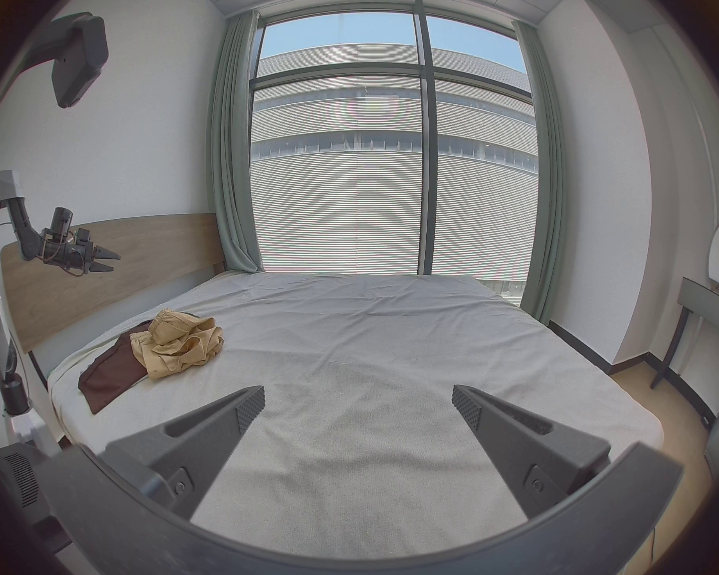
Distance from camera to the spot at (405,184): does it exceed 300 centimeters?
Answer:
no
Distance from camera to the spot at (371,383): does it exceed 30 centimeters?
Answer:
yes
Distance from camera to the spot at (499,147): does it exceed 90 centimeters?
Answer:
yes
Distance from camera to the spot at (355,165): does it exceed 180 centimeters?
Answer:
no
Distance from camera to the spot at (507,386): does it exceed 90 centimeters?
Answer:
no
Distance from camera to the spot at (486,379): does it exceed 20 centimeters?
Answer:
yes
